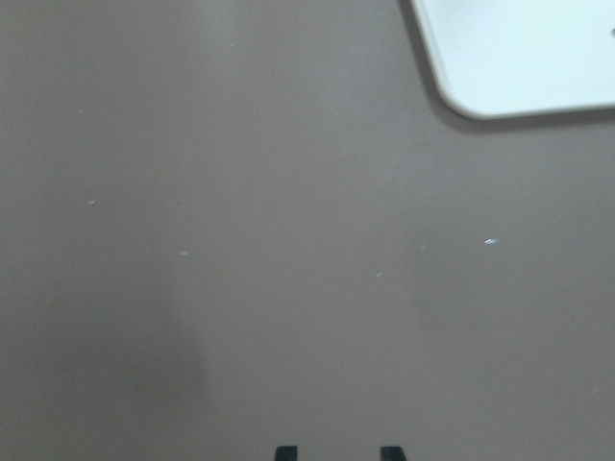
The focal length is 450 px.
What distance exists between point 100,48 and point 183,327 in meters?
0.231

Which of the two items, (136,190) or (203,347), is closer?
(203,347)

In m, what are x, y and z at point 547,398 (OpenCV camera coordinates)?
(0.175, 0.121, 0.325)

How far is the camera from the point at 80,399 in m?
0.270

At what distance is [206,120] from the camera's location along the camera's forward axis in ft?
1.143

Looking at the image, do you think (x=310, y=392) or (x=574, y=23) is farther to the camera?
(x=574, y=23)

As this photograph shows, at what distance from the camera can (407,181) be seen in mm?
363

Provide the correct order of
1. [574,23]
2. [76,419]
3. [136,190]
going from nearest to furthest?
[76,419] < [136,190] < [574,23]

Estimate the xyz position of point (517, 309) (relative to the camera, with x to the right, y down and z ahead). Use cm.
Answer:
(16.1, 5.9, 34.4)

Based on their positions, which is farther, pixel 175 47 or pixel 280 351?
pixel 175 47

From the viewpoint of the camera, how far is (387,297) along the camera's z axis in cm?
32.8

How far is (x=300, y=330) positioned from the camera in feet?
1.011

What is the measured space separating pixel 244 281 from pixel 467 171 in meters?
0.209

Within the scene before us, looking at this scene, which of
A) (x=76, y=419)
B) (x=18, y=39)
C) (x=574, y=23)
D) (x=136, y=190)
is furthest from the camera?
(x=574, y=23)

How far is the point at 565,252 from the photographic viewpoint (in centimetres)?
36.9

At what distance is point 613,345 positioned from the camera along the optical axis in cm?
34.9

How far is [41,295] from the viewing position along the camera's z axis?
0.937 feet

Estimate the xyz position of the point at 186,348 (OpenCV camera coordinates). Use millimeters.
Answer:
(-79, 75, 291)

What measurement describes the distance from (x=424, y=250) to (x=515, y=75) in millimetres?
207

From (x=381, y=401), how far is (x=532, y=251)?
0.581 ft

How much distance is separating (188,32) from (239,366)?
0.273m

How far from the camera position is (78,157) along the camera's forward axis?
0.320 metres

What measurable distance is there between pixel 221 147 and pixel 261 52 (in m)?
0.099
